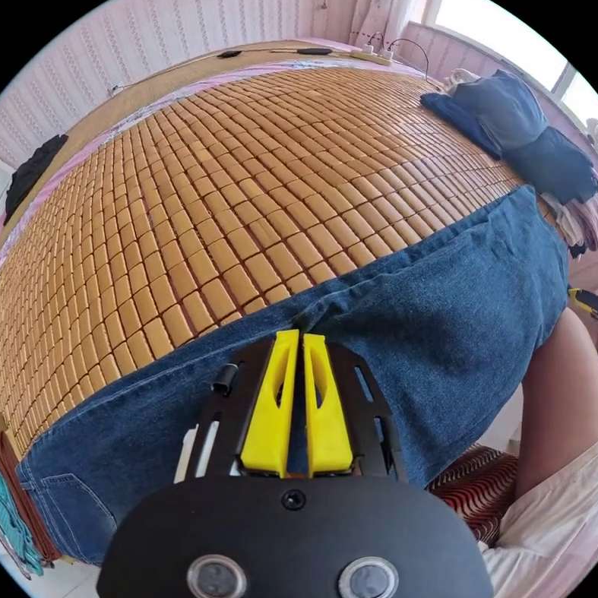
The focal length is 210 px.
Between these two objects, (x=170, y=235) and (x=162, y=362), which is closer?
(x=162, y=362)

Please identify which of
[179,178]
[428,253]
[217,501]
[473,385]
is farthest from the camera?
[179,178]

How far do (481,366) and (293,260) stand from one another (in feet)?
0.79

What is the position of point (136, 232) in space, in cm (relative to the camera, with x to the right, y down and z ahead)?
(-23.0, -10.4, 24.9)

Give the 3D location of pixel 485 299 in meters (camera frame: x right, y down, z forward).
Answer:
(0.224, -0.009, 0.200)

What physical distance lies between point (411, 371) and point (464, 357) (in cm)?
6.8

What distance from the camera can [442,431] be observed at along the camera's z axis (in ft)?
0.50

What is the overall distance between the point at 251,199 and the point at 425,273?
23.1 centimetres

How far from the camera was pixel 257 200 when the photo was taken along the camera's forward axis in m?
0.26

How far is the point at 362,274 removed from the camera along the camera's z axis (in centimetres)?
21.3

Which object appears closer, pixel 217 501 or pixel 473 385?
pixel 217 501

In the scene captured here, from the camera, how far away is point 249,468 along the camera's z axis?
53 mm

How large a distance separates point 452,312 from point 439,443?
5.24 inches

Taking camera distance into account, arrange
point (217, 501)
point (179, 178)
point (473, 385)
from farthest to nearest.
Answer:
point (179, 178), point (473, 385), point (217, 501)

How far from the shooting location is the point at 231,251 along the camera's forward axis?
232mm

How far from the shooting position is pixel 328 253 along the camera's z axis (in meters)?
0.23

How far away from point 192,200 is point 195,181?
0.04 m

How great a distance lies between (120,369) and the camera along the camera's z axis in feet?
0.59

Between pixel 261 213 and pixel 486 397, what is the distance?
0.34 m

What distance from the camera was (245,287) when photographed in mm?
217

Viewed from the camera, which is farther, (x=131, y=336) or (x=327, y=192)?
(x=327, y=192)

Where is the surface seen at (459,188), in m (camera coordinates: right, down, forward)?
(0.278, -0.207, 0.290)

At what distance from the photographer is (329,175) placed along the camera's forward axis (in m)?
0.28
